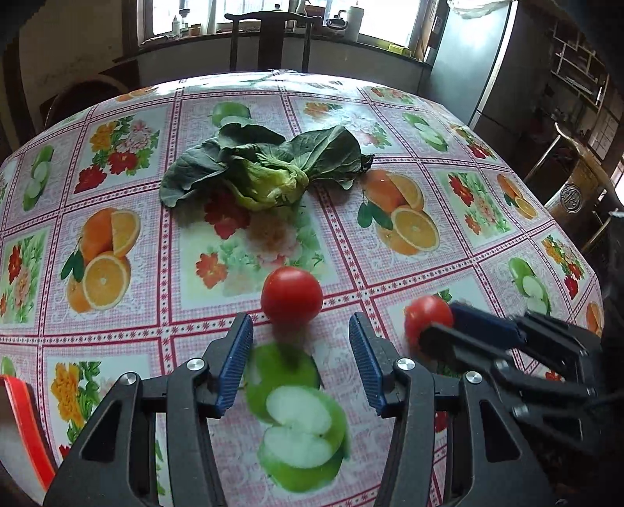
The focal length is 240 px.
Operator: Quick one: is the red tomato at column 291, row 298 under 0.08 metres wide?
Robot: yep
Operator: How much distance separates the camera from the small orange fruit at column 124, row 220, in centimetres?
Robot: Looks like 15.1 centimetres.
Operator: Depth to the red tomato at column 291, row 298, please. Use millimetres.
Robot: It's 116 millimetres away.
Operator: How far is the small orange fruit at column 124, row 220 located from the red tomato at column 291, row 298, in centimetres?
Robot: About 14.6 centimetres, straight-line.
